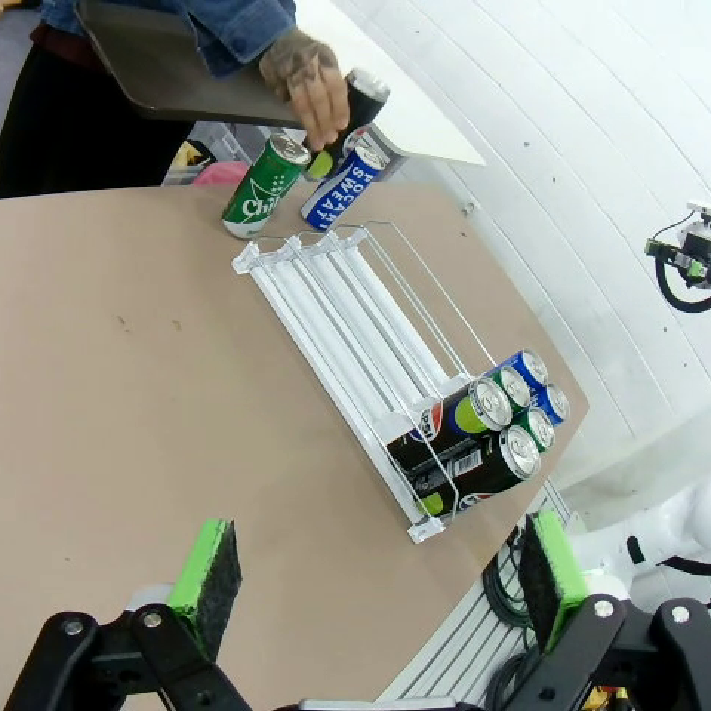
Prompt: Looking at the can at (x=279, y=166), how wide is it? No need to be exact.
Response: 47 mm.

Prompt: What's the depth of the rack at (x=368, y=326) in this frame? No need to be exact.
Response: 676 mm.

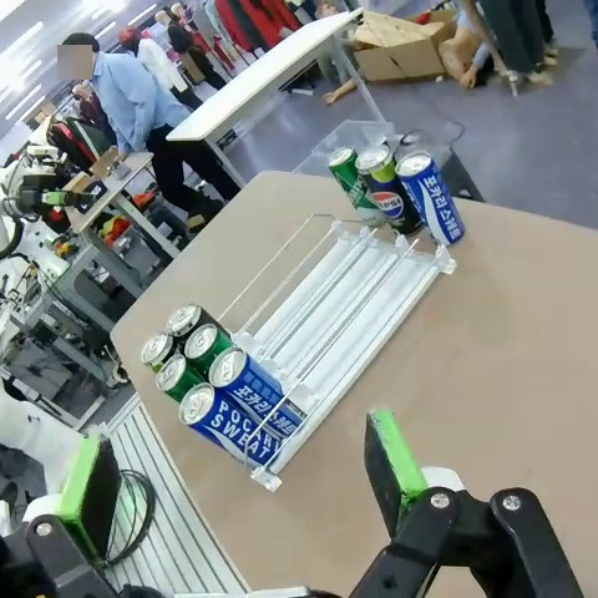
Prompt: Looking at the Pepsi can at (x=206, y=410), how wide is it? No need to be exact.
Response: 48 mm.

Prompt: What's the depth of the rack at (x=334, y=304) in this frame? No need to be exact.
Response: 670 mm.

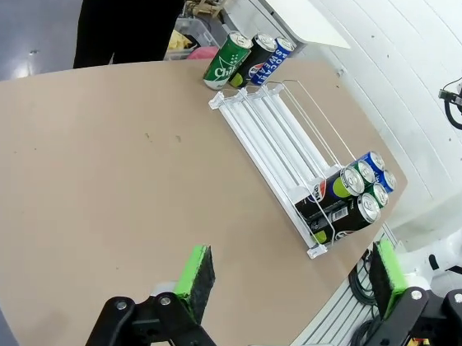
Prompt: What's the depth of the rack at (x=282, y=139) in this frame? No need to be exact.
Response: 672 mm.

